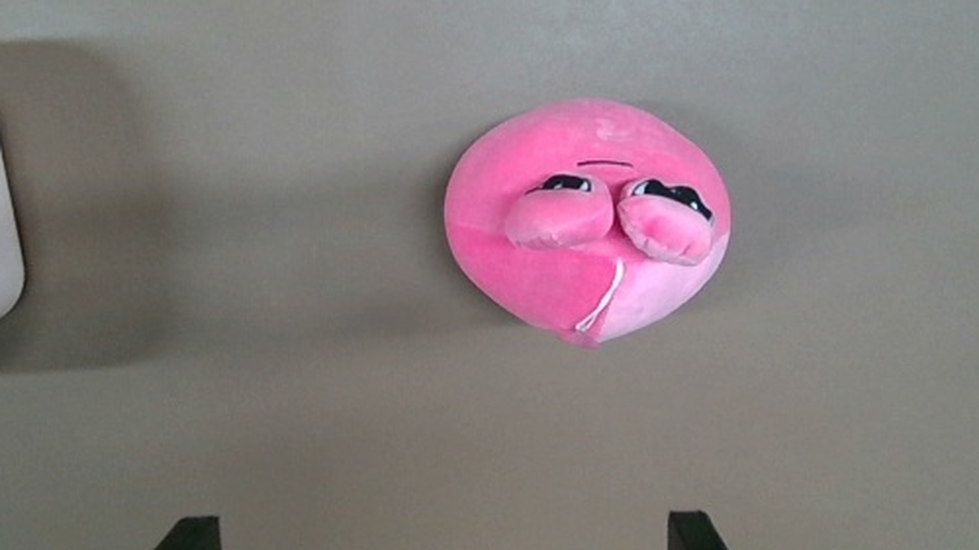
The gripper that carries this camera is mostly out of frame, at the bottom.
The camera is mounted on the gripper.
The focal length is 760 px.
40 centimeters forward along the gripper axis — would that still leave it short of the toy at x=586, y=220? Answer yes or no.
=> No
Are you pointing at the toy at x=586, y=220 closely enough that the miss is under 3 centimeters? Answer yes or no.
=> No
